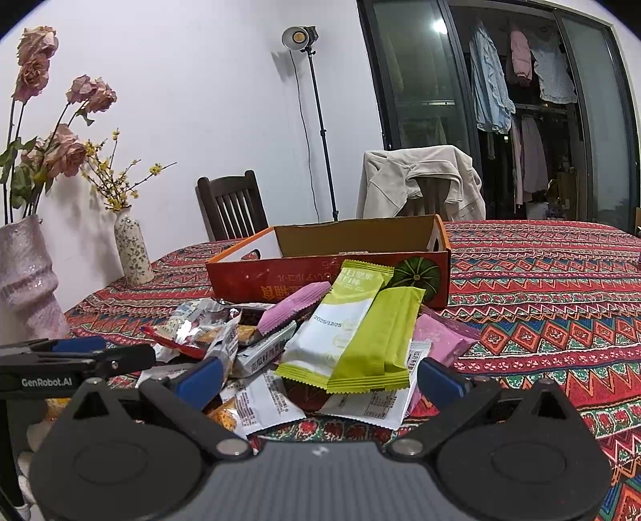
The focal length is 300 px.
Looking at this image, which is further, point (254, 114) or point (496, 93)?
point (496, 93)

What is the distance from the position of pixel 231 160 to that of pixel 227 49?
643 millimetres

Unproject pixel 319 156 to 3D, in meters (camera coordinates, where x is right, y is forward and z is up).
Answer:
(-0.014, 1.832, 0.874)

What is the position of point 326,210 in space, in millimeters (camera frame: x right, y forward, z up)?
(37, 1982, 539)

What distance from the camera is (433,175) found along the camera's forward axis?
114.0 cm

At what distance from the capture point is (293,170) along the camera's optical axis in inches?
67.84

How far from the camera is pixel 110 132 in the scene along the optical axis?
0.600 m

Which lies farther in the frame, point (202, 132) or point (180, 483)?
point (202, 132)

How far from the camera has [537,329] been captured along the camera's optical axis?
0.248 m

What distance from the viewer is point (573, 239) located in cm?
47.8

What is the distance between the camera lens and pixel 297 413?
0.206m

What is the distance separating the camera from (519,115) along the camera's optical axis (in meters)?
2.252

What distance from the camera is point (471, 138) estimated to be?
66.13 inches

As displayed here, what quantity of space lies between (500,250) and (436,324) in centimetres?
34.6

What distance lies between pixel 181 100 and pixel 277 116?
0.809 metres

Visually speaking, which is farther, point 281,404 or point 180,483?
point 281,404

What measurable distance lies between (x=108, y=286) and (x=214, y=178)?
64.7 cm

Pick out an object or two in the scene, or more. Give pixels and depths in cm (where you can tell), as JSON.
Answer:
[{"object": "lime-green packet", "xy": [377, 341], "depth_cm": 20.9}, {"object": "white-and-green packet", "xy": [341, 325], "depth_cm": 23.9}, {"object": "pink packet", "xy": [295, 309], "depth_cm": 26.8}, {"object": "larger pale vase", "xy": [28, 281]}]
